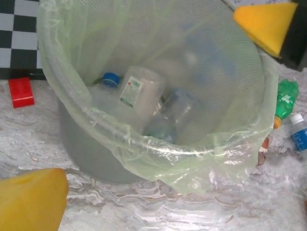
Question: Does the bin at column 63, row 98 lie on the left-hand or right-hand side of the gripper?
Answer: left

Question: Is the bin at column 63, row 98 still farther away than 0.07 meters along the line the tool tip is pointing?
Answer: yep

